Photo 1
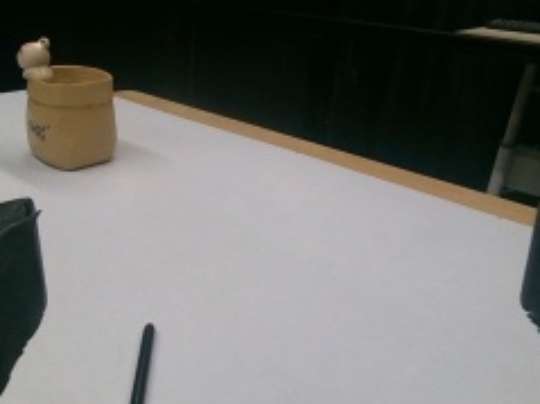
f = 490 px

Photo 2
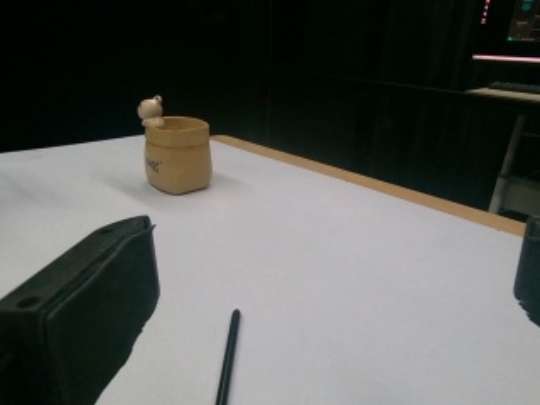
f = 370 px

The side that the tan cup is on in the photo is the left.
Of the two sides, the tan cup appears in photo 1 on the left.
